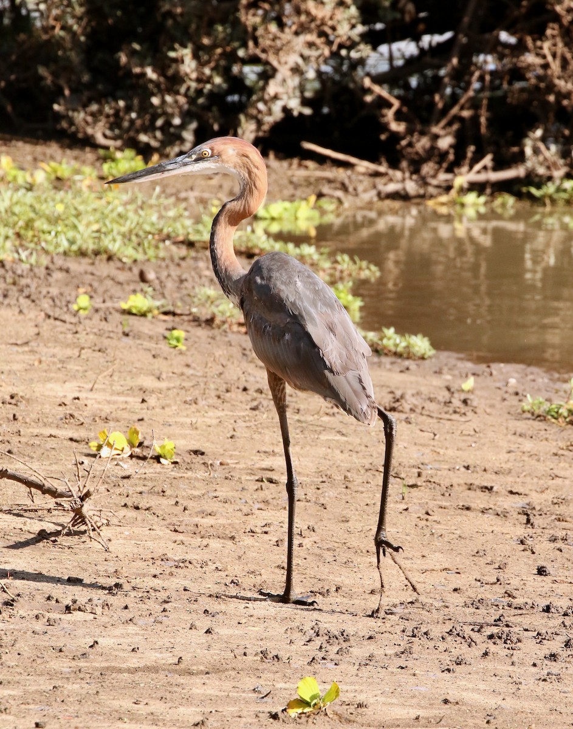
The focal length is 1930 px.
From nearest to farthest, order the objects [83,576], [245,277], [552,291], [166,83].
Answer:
[83,576]
[245,277]
[552,291]
[166,83]

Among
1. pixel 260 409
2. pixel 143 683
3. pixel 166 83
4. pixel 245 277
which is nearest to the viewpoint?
pixel 143 683

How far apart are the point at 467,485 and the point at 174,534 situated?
2.46m

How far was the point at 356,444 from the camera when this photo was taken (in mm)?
11398

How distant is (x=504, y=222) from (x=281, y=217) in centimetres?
332

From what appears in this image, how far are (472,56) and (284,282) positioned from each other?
21.8 m

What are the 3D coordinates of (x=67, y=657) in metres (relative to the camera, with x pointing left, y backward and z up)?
(0.68, -5.97, -0.91)

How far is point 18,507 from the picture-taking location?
8469 millimetres

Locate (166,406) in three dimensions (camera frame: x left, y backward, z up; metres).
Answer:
(0.73, -11.72, -0.25)

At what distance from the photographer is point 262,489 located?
32.3 feet

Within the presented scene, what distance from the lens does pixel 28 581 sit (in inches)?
278

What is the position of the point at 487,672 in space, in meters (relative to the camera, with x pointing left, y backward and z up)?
(-0.66, -6.38, -1.02)

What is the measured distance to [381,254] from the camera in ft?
71.8

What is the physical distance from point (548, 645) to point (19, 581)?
193cm

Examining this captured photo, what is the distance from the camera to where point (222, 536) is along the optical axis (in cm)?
863

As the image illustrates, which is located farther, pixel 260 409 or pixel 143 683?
pixel 260 409

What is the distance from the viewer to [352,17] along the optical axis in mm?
28172

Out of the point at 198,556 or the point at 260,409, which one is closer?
the point at 198,556

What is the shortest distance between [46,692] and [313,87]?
24544 millimetres

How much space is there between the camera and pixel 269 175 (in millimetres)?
28344

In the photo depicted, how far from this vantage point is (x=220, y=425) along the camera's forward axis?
11.4 metres

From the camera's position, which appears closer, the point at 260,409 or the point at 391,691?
the point at 391,691

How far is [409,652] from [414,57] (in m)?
25.9
